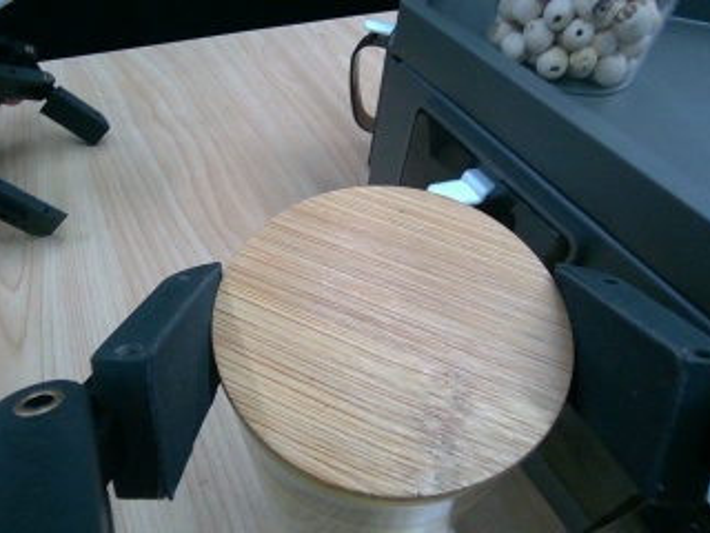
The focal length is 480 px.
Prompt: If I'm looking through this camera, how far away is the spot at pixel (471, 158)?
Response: Around 0.170 m.

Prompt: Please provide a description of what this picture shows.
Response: A robot gripper with dark jaws holds a clear container with a round wooden lid above a light wood-grain surface, beside a dark gray object on which a transparent container of pale round beads rests.

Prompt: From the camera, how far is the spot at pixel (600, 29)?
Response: Around 0.176 m.

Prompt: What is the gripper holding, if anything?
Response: A container with a round wooden lid

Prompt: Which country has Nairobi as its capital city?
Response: Kenya

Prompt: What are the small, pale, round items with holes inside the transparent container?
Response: Beads

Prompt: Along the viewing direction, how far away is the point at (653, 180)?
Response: Around 0.120 m.

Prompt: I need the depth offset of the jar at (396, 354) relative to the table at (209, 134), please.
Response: Around -0.279 m.

